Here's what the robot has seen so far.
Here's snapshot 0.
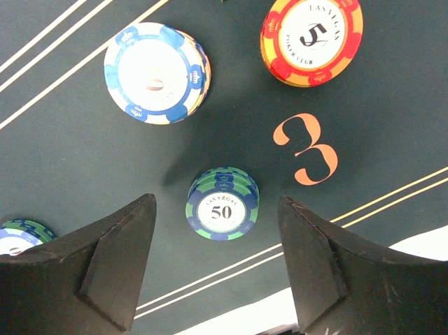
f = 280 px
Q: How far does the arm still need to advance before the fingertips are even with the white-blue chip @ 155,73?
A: Roughly 18 millimetres ahead of the tips.
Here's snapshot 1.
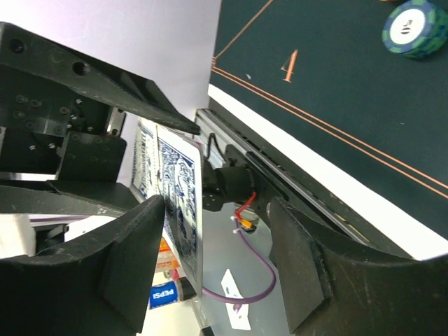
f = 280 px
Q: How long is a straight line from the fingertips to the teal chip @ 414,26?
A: That's about 215 millimetres.
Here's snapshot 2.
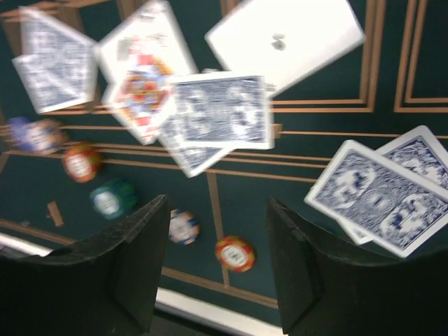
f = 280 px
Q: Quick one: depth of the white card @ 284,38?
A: Roughly 187 millimetres.
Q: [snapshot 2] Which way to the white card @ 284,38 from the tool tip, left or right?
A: My answer: right.
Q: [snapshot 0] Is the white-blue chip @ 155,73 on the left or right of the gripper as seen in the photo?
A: Confirmed: left.
